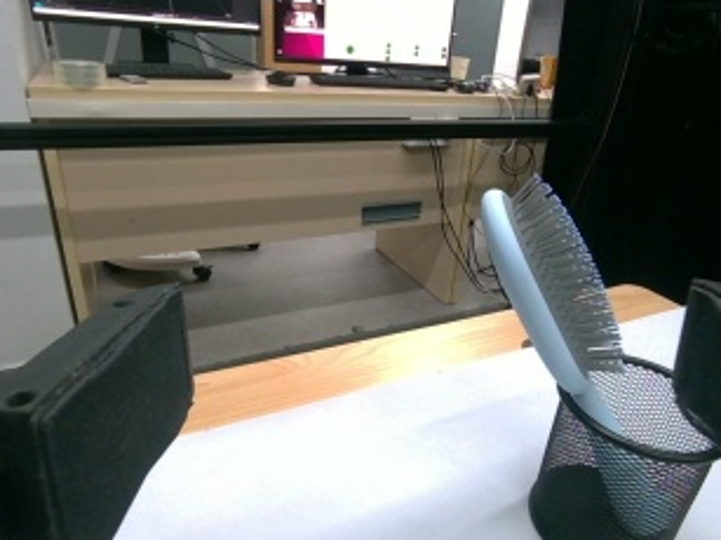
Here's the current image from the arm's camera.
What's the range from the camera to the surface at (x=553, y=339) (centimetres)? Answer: 24.0 cm
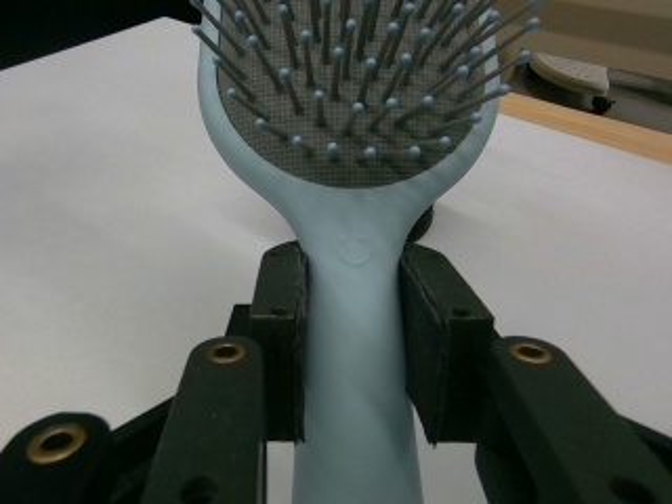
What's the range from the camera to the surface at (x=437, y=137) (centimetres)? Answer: 8.9 cm
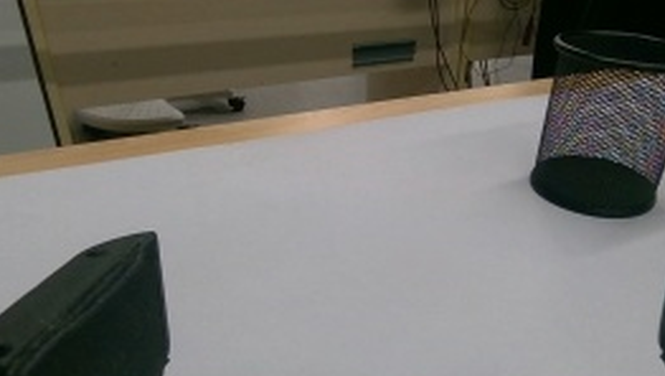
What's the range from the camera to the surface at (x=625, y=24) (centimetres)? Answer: 147.4 cm
